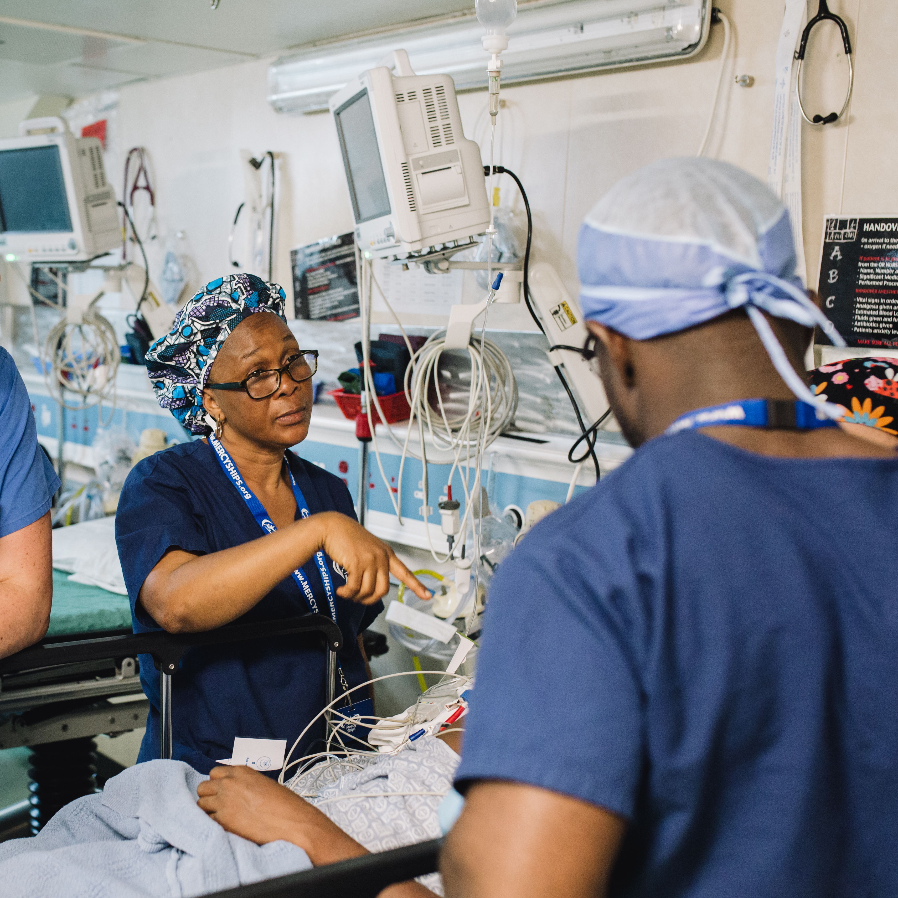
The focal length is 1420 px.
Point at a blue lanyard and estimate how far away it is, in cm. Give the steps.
Pixel: (271, 527)
Edges: (213, 437), (337, 622)
Size in pixels = √((337 − 213)² + (622 − 437)²) = 223 px
Actual size ≈ 32.7 cm
Depth = focal length × actual size / size in pixels = 1420 × 32.7 / 223 = 208.2 cm
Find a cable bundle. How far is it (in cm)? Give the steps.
Pixel: (355, 726)
Edges: (281, 767), (474, 678)
Size in pixels = √((474 − 281)² + (767 − 678)²) = 213 px
Actual size ≈ 31.1 cm
Depth = focal length × actual size / size in pixels = 1420 × 31.1 / 213 = 207.3 cm
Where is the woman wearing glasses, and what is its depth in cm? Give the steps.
Pixel: (245, 533)
Edges: (227, 279), (259, 737)
Size in pixels = √((259 − 227)² + (737 − 279)²) = 459 px
Actual size ≈ 66.9 cm
Depth = focal length × actual size / size in pixels = 1420 × 66.9 / 459 = 207.0 cm
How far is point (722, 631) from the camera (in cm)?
114.1
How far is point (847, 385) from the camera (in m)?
1.824
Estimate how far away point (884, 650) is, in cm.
116.1
